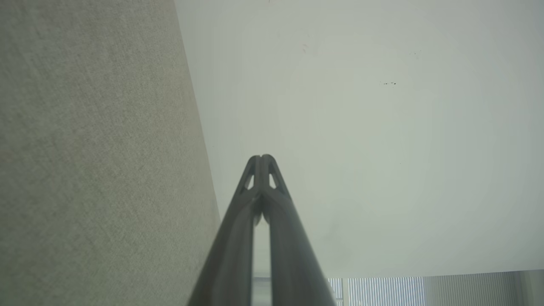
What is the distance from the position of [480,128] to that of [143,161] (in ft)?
3.244

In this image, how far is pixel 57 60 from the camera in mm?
133

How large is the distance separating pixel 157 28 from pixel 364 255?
46.89 inches

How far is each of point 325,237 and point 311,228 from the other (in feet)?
0.384

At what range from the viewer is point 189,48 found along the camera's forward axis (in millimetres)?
542

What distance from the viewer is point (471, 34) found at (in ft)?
1.721

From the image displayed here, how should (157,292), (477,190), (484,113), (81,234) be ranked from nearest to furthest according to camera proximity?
(81,234)
(157,292)
(484,113)
(477,190)

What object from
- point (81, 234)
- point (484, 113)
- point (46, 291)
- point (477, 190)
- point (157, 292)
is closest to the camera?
point (46, 291)

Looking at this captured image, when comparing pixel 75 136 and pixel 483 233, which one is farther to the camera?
pixel 483 233

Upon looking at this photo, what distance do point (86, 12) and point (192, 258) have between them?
0.355 meters

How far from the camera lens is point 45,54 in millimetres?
125

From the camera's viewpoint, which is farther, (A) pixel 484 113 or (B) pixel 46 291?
(A) pixel 484 113

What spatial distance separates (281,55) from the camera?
1.834 feet

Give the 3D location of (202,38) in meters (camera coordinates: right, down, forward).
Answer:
(-0.176, -0.279, 0.532)

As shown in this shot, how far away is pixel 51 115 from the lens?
0.426 feet

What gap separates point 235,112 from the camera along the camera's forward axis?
64.6 cm

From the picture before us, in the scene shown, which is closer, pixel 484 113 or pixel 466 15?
pixel 466 15

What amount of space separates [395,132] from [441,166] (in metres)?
0.283

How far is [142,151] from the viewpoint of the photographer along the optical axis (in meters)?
0.221

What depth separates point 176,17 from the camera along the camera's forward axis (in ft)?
1.058

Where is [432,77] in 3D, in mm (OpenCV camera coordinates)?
(476, -202, 593)

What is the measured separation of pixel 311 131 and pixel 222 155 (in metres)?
0.319

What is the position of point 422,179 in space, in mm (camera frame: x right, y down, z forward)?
(608, 132, 815)
